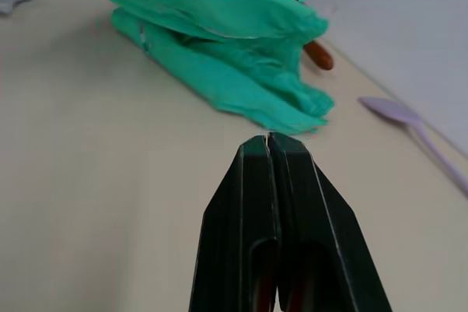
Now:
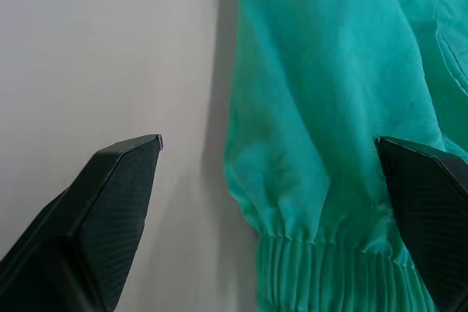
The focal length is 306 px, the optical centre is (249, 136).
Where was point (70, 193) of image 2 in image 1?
on the gripper
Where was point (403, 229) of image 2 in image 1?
on the gripper
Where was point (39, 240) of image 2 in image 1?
on the gripper
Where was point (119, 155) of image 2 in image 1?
on the gripper
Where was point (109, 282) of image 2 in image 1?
on the gripper
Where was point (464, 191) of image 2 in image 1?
on the gripper
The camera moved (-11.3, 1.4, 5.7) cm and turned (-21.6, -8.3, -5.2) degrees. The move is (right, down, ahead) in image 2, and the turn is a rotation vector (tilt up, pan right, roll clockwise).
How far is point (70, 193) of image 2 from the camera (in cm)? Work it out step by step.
Match in image 1: it moves with the camera, so can't triangulate
Depth ≈ 6.2 cm
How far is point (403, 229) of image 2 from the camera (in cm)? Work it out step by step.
Match in image 1: it moves with the camera, so can't triangulate
Depth ≈ 7.9 cm
